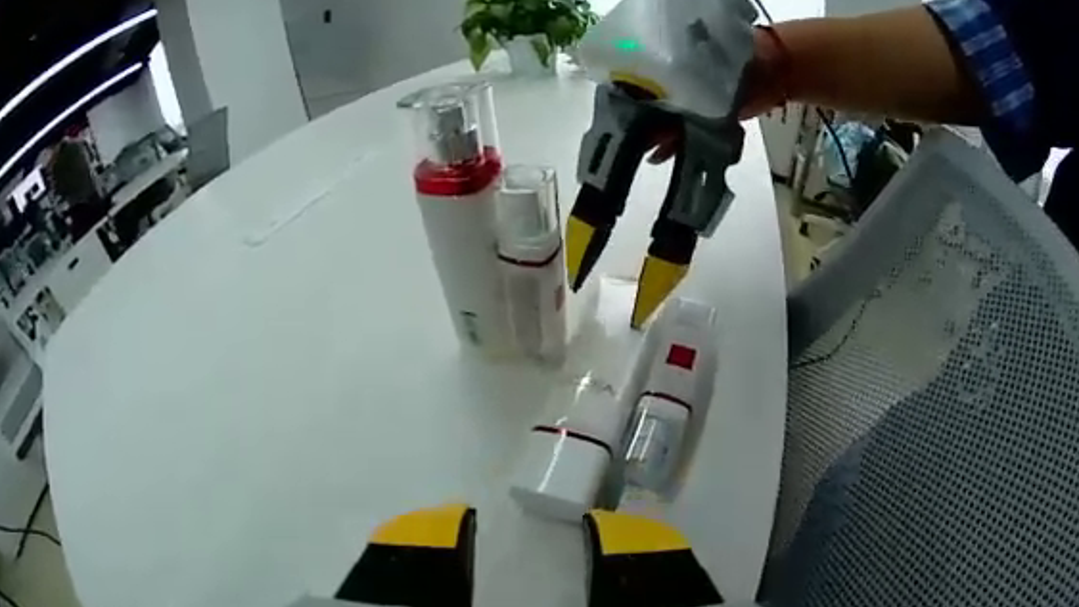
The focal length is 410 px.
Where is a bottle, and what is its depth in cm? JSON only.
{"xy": [529, 221], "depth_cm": 18.2}
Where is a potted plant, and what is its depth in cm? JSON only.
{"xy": [529, 14], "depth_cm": 80.5}
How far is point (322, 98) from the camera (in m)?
2.967
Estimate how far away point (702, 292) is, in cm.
29.4
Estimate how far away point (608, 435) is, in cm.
18.7
